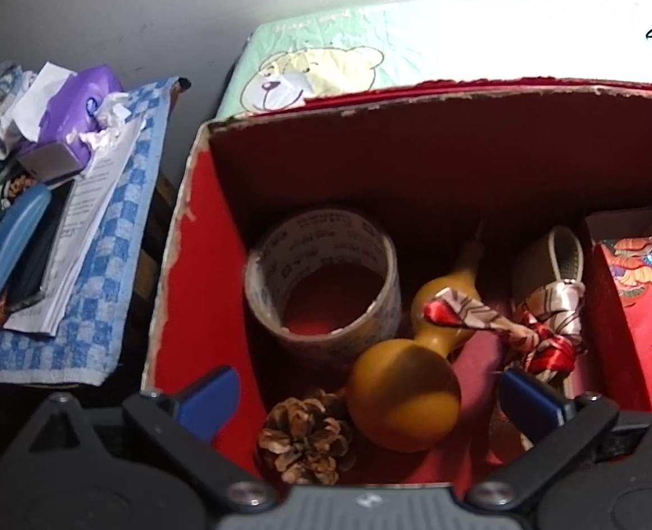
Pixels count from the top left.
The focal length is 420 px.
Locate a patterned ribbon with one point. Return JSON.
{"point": [478, 317]}
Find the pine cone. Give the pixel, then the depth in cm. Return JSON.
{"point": [306, 438], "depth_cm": 19.4}
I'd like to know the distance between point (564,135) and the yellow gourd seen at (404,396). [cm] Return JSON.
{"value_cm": 15.4}
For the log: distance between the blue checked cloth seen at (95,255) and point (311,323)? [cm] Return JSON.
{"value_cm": 25.0}
